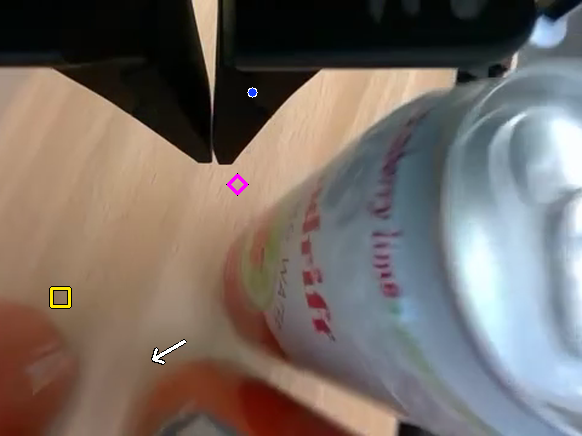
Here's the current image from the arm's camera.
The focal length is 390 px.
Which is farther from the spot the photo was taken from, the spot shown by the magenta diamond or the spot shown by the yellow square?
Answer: The spot shown by the magenta diamond
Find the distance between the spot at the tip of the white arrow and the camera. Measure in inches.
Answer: 5.8 inches
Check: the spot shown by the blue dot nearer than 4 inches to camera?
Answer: Yes
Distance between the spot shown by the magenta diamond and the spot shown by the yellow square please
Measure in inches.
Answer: 3.3 inches
